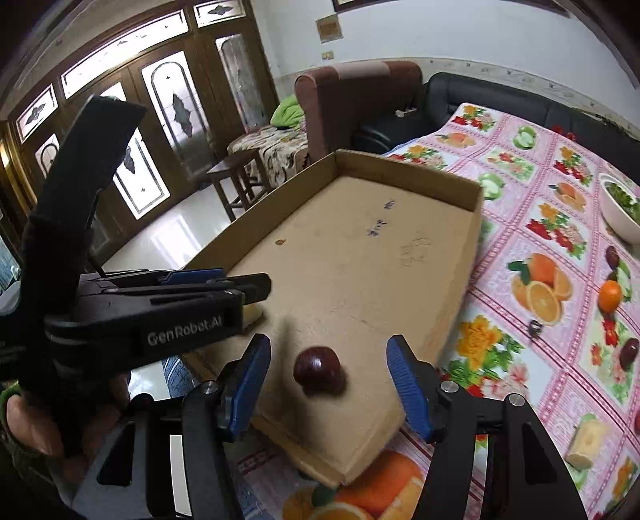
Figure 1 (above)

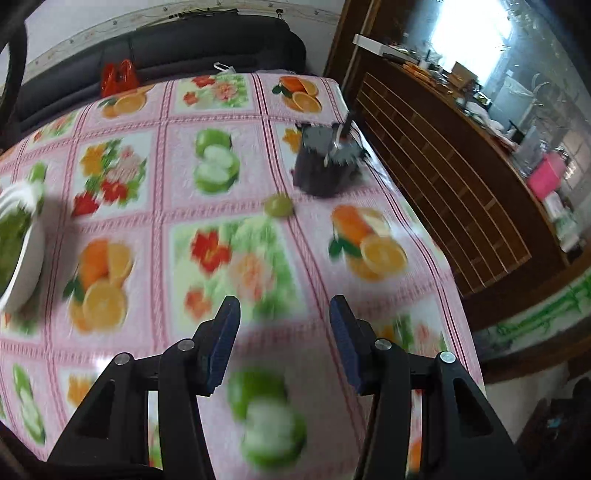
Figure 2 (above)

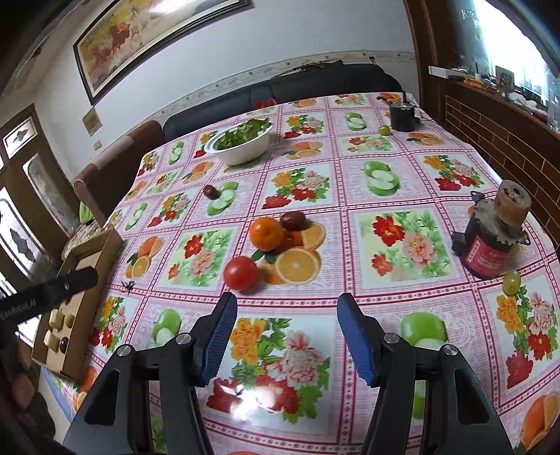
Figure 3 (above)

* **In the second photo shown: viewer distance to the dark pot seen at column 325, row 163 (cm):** 19
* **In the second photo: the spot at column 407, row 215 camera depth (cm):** 23
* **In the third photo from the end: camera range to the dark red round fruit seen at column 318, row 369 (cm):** 14
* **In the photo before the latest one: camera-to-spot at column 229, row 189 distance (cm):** 21
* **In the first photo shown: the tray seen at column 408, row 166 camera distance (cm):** 27
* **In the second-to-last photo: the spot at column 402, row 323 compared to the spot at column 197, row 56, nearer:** spot at column 402, row 323
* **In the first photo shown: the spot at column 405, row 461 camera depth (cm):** 11
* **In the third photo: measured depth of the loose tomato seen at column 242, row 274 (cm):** 19
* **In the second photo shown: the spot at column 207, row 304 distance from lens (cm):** 16
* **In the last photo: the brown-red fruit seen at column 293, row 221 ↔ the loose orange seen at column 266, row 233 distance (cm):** 4
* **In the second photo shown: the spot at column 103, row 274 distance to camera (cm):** 15
